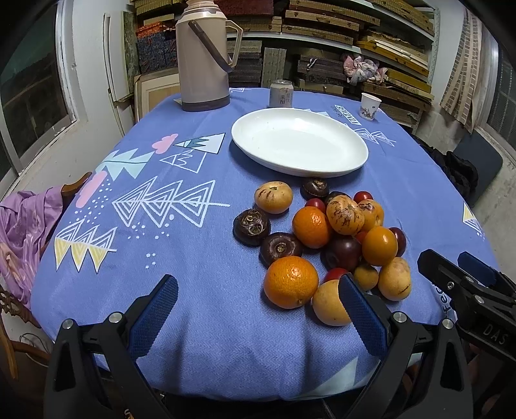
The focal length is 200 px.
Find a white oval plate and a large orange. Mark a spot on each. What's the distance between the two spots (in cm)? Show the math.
White oval plate: pixel (291, 141), depth ≈ 36.3 cm
Large orange: pixel (291, 281), depth ≈ 14.8 cm
Gap in the image plane ≈ 20.2 cm
Depth gap = 36.3 - 14.8 = 21.5 cm
Distance = √(gap in the image plane² + depth gap²) = √(20.2² + 21.5²) = 29.5 cm
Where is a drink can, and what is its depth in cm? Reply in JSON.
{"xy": [282, 89], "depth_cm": 44.1}
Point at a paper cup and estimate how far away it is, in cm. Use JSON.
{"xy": [370, 103], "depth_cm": 49.2}
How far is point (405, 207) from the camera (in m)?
0.269
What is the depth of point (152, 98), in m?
1.174
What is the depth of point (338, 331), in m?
0.152
